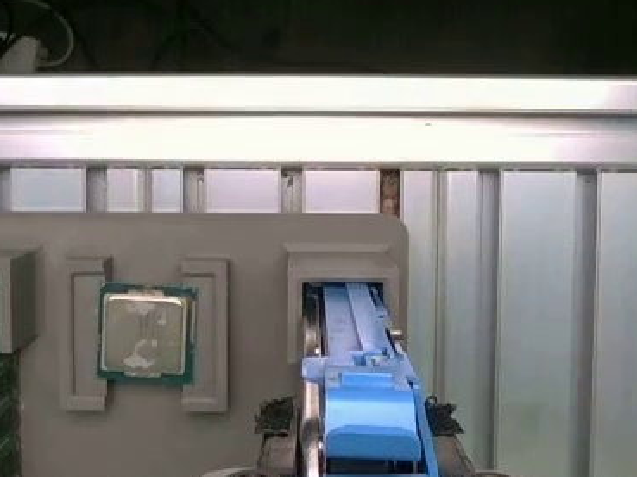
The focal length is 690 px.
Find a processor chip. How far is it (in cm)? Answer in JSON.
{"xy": [144, 334], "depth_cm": 26.0}
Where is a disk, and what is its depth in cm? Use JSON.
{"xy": [366, 476], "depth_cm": 12.4}
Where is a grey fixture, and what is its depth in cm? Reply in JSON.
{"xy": [264, 244], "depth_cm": 27.0}
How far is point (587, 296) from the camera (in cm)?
27.8
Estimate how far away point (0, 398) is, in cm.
25.9
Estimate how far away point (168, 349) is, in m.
0.26
